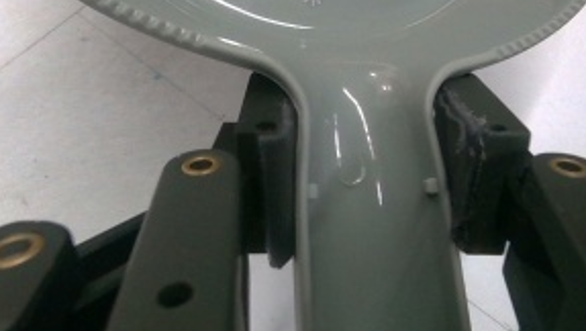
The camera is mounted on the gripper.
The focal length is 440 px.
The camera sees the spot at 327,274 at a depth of 8 centimetres.
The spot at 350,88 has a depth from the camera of 10 centimetres.
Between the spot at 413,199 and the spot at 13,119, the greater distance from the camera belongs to the spot at 13,119.
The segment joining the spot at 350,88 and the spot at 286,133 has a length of 2 centimetres.
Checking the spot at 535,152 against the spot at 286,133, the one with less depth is the spot at 286,133.
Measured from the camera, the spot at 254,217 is 8 centimetres away.
